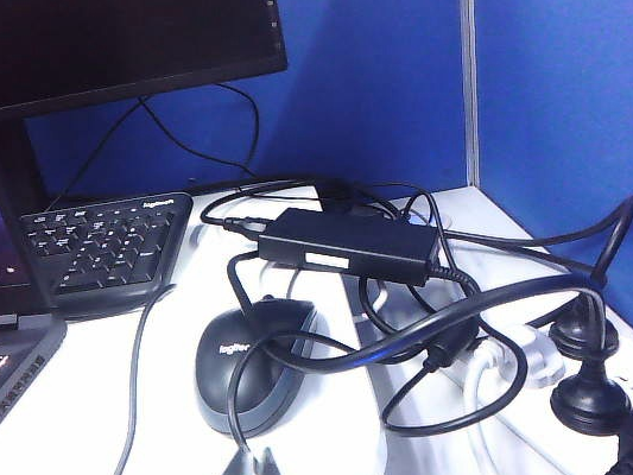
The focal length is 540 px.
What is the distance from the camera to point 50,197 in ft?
1.874

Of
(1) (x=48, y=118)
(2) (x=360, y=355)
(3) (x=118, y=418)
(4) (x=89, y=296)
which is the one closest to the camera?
(2) (x=360, y=355)

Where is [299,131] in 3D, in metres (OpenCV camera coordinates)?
(-0.019, -0.121, 0.616)

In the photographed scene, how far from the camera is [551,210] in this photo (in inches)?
18.82

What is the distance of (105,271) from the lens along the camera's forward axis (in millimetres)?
421

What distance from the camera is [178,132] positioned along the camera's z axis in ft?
1.993

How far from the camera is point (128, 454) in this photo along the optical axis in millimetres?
267

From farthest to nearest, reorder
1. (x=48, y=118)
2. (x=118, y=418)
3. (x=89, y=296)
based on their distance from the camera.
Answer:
1. (x=48, y=118)
2. (x=89, y=296)
3. (x=118, y=418)

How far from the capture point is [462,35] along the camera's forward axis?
0.581m

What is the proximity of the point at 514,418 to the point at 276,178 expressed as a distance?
404 millimetres

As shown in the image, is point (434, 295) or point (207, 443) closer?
point (207, 443)

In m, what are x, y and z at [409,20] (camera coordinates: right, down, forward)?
(0.096, -0.226, 0.570)

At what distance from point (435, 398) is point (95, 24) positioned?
0.383 m

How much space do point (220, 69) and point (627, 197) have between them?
1.062ft

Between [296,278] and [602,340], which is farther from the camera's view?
[296,278]

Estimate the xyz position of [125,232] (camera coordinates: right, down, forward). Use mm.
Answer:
(-167, -5, 469)

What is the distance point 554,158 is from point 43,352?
41.3 cm

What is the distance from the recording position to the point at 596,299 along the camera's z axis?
24.0 cm

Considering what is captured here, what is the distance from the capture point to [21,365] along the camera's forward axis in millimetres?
325

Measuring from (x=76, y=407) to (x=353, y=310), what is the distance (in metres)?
0.198

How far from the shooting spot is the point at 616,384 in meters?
0.278

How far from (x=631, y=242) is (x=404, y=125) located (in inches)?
12.05
